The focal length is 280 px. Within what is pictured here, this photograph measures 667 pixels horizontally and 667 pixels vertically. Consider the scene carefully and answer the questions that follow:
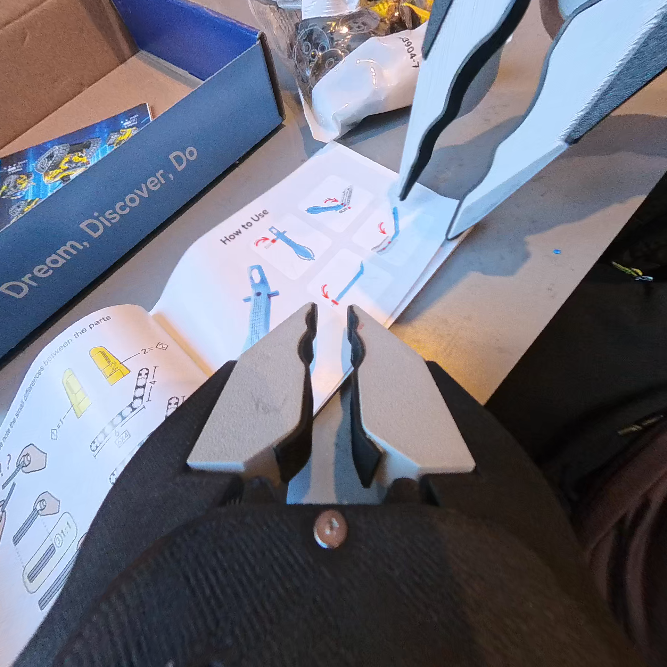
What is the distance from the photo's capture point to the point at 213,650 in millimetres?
38

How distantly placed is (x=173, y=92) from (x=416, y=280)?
0.309 m

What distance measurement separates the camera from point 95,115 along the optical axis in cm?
27.6

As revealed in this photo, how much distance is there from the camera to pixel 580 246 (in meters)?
0.175

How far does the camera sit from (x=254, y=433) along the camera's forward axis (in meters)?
0.071

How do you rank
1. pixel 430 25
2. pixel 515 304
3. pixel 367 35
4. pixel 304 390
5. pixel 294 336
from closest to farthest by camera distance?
pixel 304 390 < pixel 294 336 < pixel 430 25 < pixel 515 304 < pixel 367 35

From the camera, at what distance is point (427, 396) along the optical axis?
0.081m

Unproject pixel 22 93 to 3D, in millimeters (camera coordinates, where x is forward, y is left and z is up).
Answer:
(267, 296, 229)

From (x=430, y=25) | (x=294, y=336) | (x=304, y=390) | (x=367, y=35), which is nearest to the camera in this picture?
(x=304, y=390)

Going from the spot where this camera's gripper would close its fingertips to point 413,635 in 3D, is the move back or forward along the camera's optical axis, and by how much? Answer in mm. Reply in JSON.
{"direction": "back", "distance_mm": 113}

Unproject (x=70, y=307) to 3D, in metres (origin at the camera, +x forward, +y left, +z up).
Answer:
(0.203, 0.191, 0.019)

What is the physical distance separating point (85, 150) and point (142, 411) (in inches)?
10.77

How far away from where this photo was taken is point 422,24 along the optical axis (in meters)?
0.205

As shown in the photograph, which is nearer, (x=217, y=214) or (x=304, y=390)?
(x=304, y=390)

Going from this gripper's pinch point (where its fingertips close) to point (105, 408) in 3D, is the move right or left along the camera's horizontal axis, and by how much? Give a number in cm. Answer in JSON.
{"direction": "left", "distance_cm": 10.9}

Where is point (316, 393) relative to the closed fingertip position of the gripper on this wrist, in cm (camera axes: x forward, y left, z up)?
(0.7, 1.0, -4.9)

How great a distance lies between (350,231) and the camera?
0.195 meters

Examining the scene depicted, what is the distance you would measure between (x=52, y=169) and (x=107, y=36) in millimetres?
160

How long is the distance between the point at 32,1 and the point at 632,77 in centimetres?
44.8

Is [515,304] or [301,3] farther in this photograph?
[301,3]

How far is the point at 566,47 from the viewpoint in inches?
4.07

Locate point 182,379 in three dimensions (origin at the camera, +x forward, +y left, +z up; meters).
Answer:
(0.146, 0.079, -0.024)

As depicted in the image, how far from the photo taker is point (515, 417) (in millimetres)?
222

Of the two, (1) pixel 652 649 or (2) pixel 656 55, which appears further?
(1) pixel 652 649

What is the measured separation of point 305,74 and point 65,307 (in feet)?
0.842

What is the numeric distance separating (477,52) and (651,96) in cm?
20.2

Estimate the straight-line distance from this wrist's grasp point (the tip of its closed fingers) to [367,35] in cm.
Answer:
21.3
